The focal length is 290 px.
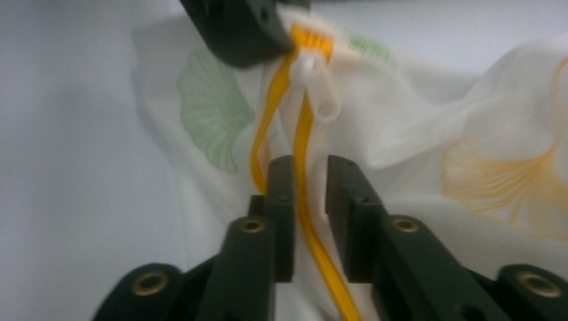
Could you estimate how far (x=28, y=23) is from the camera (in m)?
0.152

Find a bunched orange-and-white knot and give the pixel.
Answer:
(315, 55)

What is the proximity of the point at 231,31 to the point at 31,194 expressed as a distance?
0.107 meters

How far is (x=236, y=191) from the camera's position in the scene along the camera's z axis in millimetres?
118

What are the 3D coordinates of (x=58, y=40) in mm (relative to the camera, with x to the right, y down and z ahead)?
(-117, -62, 150)

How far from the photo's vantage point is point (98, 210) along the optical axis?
0.397 feet

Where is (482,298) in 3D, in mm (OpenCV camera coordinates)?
(34, 23, 49)

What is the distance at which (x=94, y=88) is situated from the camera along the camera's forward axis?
14.3 centimetres

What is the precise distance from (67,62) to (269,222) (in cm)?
14.6

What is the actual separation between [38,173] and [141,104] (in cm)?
5.1

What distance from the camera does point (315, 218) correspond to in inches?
4.32

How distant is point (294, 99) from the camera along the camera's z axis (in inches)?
3.97

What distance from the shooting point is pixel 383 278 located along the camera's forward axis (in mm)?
68

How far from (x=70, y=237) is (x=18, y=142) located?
0.168 ft

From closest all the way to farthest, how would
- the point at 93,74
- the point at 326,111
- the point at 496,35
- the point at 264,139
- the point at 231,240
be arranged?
1. the point at 231,240
2. the point at 326,111
3. the point at 264,139
4. the point at 93,74
5. the point at 496,35

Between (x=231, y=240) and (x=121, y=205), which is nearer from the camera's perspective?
(x=231, y=240)

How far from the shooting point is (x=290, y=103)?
0.103 meters

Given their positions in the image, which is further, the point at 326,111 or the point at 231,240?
the point at 326,111

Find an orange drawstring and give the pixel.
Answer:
(300, 166)
